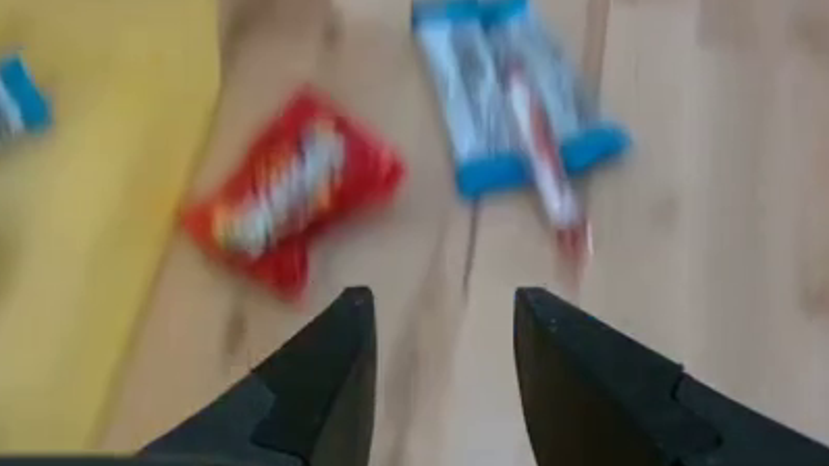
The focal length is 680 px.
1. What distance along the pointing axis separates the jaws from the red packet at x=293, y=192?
152 mm in the pointing direction.
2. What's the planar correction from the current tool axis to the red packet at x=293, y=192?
The gripper should go 47 mm left and 33 mm down.
